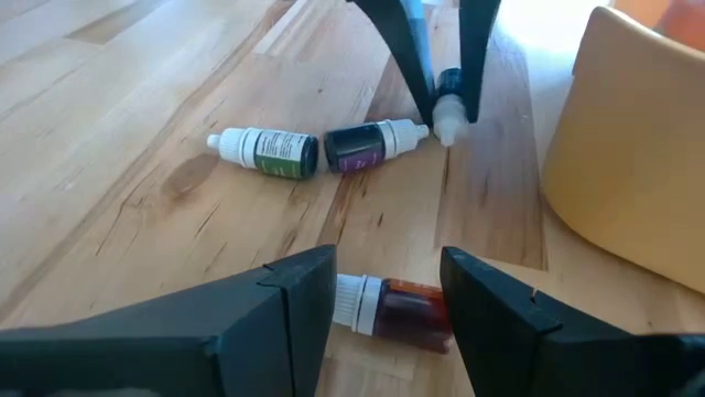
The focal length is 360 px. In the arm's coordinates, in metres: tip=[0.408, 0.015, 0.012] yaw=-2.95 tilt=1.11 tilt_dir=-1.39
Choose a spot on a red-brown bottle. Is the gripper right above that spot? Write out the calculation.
Red-brown bottle: at (398, 309)
Spot straight below the gripper: (390, 279)
Error right in the image ≈ 0.002 m
Error up in the image ≈ -0.010 m
Image right, in the arm's axes = (cos(yaw), sin(yaw)) = (cos(-2.95), sin(-2.95)) = (-0.982, -0.190)
Image up, in the arm's axes = (-sin(yaw), cos(yaw)) = (0.190, -0.982)
Move = error right * image right + error up * image up = 0.002 * (-0.982, -0.190) + (-0.010) * (0.190, -0.982) = (-0.004, 0.009) m
New position = tip + move = (0.408, 0.015) + (-0.004, 0.009) = (0.404, 0.024) m
Length of the move = sqrt((-0.004)^2 + 0.009^2) = 0.010 m
Lined up (within 0.02 m)? 0.010 < 0.02, so yes
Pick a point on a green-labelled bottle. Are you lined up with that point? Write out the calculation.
Green-labelled bottle: at (270, 149)
Spot straight below the gripper: (390, 279)
Error right in the image ≈ -0.047 m
Error up in the image ≈ 0.056 m
Image right, in the arm's axes = (cos(yaw), sin(yaw)) = (cos(-2.95), sin(-2.95)) = (-0.982, -0.190)
Image up, in the arm's axes = (-sin(yaw), cos(yaw)) = (0.190, -0.982)
Move = error right * image right + error up * image up = -0.047 * (-0.982, -0.190) + 0.056 * (0.190, -0.982) = (0.057, -0.046) m
New position = tip + move = (0.408, 0.015) + (0.057, -0.046) = (0.465, -0.031) m
Length of the move = sqrt(0.057^2 + (-0.046)^2) = 0.073 m
Lined up (within 0.02 m)? 0.073 >= 0.02, so no
